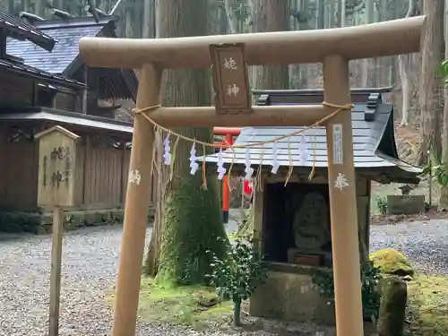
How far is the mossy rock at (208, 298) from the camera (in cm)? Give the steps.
Edges: (193, 294), (220, 301)
Actual size ≈ 31.0 cm
Size in pixels = √((220 - 193)² + (301 - 294)²) = 28 px
Focal length ≈ 520 px
Distance from the camera = focal length × actual size / size in pixels = 520 × 31.0 / 28 = 575.7 cm
